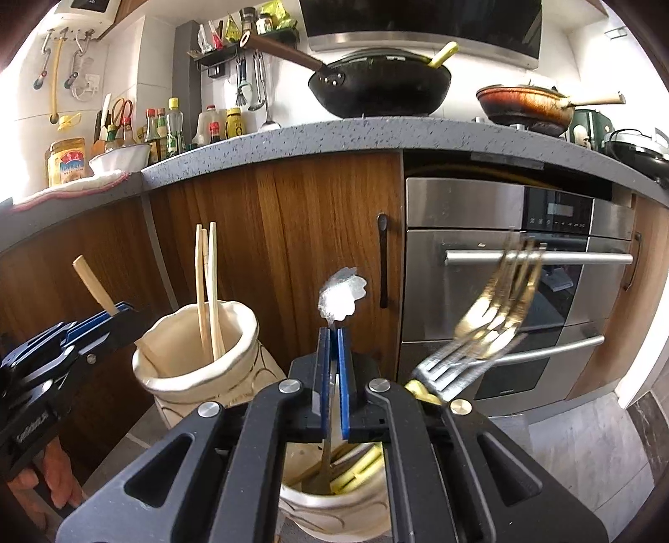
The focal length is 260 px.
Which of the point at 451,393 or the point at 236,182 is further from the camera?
the point at 236,182

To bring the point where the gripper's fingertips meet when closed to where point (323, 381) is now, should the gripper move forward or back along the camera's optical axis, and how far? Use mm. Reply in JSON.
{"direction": "back", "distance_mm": 44}

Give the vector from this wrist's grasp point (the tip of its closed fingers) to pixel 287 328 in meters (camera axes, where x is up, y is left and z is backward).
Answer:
(-0.066, 0.085, -0.344)

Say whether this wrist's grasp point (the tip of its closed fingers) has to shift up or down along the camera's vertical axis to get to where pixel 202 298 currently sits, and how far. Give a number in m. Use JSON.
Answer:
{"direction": "up", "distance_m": 0.020}

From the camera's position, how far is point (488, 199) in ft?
1.063

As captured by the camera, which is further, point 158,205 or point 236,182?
point 158,205

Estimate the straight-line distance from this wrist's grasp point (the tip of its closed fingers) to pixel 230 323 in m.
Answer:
0.073

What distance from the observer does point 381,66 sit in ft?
1.224

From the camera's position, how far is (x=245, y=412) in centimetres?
7.2

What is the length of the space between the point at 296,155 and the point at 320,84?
296 millimetres

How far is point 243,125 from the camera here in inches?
32.08

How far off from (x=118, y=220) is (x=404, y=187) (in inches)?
19.16

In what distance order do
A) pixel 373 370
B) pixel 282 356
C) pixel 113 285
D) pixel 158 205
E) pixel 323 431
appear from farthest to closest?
pixel 282 356 > pixel 158 205 > pixel 113 285 > pixel 373 370 > pixel 323 431

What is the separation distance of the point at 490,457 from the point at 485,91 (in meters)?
0.786

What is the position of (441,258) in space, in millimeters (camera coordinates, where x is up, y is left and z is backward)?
(23, -171, -375)

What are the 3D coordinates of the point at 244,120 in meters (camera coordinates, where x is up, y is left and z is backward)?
(0.580, 0.328, -0.806)

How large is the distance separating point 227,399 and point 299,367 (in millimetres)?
52

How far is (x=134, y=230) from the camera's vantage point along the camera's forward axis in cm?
38.1

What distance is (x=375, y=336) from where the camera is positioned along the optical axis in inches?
17.73

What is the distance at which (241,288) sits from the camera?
0.451m

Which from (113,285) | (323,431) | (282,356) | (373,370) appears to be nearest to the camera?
(323,431)

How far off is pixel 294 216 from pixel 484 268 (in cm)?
31.7

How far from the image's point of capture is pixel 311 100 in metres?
0.772

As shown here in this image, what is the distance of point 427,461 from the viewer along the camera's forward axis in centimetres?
4.6

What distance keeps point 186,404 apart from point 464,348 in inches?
5.30

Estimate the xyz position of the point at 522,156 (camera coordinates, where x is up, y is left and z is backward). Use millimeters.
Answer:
(166, -271, -262)

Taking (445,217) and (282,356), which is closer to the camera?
(445,217)
